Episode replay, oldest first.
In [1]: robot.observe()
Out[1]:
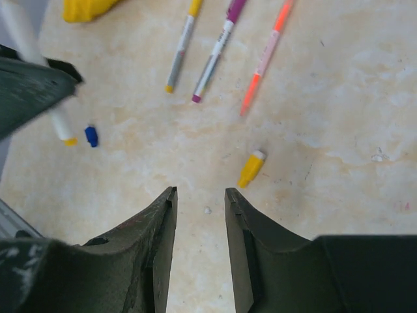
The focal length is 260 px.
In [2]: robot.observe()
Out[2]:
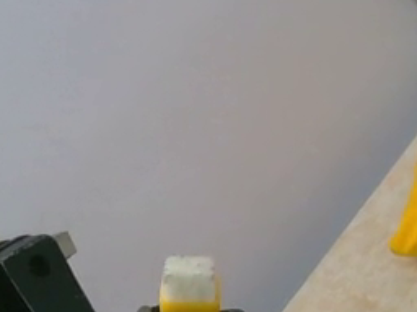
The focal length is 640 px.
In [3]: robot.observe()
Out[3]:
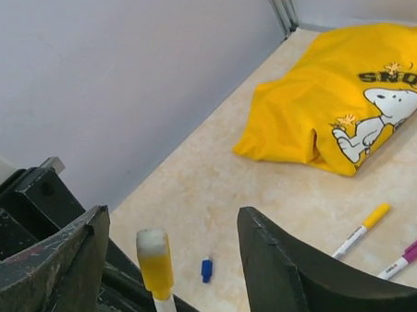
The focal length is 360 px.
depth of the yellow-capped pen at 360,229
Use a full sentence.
From the viewpoint of this photo, the yellow-capped pen at 360,229 is 0.471m away.
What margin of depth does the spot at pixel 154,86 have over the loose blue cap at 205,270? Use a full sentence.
Subtracting the depth of the loose blue cap at 205,270 from that of the spot at pixel 154,86 gives 0.217m.
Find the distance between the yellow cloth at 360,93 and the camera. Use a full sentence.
The distance between the lens and the yellow cloth at 360,93 is 0.534m.
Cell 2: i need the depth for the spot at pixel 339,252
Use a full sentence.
The estimated depth of the spot at pixel 339,252 from the camera is 0.705m.
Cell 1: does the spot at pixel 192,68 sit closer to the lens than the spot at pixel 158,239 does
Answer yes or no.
No
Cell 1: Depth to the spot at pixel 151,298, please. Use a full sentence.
The spot at pixel 151,298 appears at a camera distance of 0.078m.
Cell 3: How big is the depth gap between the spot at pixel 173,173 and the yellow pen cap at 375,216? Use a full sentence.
The distance from the camera to the spot at pixel 173,173 exceeds that to the yellow pen cap at 375,216 by 0.253m.
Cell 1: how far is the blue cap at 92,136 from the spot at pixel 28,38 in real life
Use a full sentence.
The Euclidean distance from the spot at pixel 28,38 to the blue cap at 92,136 measures 0.291m.
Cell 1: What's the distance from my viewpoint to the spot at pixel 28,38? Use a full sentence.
The depth of the spot at pixel 28,38 is 0.117m.
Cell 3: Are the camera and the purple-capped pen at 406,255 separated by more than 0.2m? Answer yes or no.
Yes
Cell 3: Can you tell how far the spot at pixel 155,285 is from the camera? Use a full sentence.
Seen from the camera, the spot at pixel 155,285 lies at a depth of 0.154m.
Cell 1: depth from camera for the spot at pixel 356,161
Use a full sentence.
The image puts the spot at pixel 356,161 at a depth of 0.218m.
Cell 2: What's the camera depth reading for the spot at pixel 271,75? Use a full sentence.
The spot at pixel 271,75 has a depth from the camera of 0.784m.
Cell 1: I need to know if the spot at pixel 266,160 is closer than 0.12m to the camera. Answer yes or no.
No
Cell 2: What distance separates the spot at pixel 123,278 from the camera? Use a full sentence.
The z-distance from the camera to the spot at pixel 123,278 is 0.721m.
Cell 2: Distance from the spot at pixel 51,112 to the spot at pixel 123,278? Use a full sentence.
The distance from the spot at pixel 123,278 to the spot at pixel 51,112 is 0.200m.
